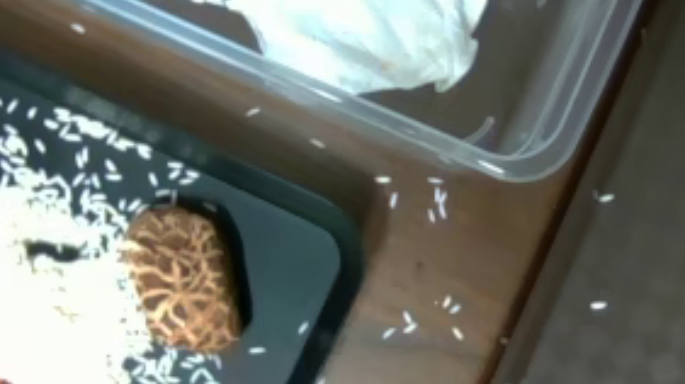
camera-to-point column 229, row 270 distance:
32 centimetres
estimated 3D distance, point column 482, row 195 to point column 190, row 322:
13 centimetres
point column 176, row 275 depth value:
32 centimetres
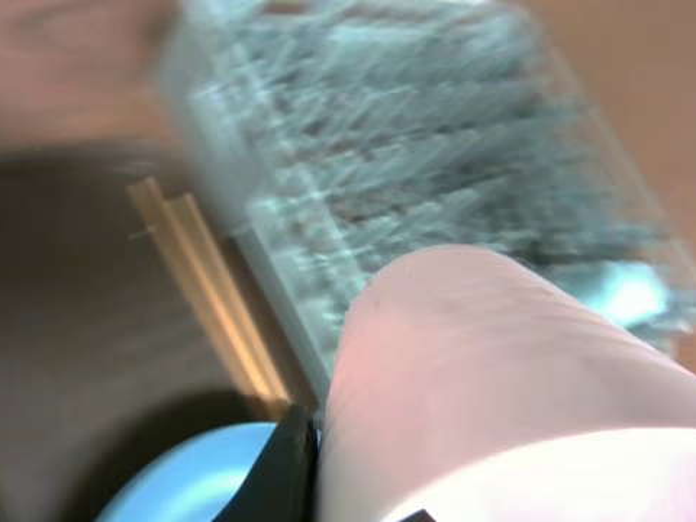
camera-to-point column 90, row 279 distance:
30 centimetres
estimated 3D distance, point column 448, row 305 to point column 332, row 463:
3 centimetres
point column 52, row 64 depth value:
35 centimetres
